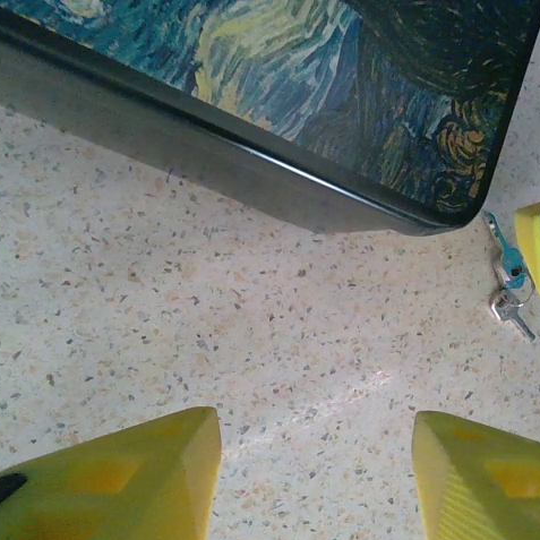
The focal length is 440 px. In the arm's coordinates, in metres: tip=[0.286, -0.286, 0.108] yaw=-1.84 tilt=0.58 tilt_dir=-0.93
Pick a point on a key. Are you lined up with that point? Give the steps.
Key: at (513, 308)
Going straight down, the gripper lands at: (229, 348)
Gap right in the picture: about 0.149 m
Gap up in the picture: about 0.011 m
Picture right, in the arm's axes = (cos(yaw), sin(yaw)) = (cos(-1.84), sin(-1.84)) = (-0.266, -0.964)
Picture up, in the arm's axes = (-sin(yaw), cos(yaw)) = (0.964, -0.266)
Move = gap right * picture right + gap up * picture up = 0.149 * (-0.266, -0.964) + 0.011 * (0.964, -0.266) = (-0.029, -0.147) m
Goal = tip + move = (0.286, -0.286) + (-0.029, -0.147) = (0.257, -0.433) m
Distance to move = sqrt((-0.029)^2 + (-0.147)^2) = 0.150 m
Lined up (within 0.02 m)? 0.150 >= 0.02, so no
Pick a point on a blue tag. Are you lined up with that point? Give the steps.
Blue tag: at (505, 258)
Going straight down, the gripper lands at: (229, 348)
Gap right in the picture: about 0.141 m
Gap up in the picture: about 0.038 m
Picture right, in the arm's axes = (cos(yaw), sin(yaw)) = (cos(-1.84), sin(-1.84)) = (-0.266, -0.964)
Picture up, in the arm's axes = (-sin(yaw), cos(yaw)) = (0.964, -0.266)
Move = gap right * picture right + gap up * picture up = 0.141 * (-0.266, -0.964) + 0.038 * (0.964, -0.266) = (-0.001, -0.146) m
Goal = tip + move = (0.286, -0.286) + (-0.001, -0.146) = (0.285, -0.432) m
Distance to move = sqrt((-0.001)^2 + (-0.146)^2) = 0.146 m
Lined up (within 0.02 m)? 0.146 >= 0.02, so no
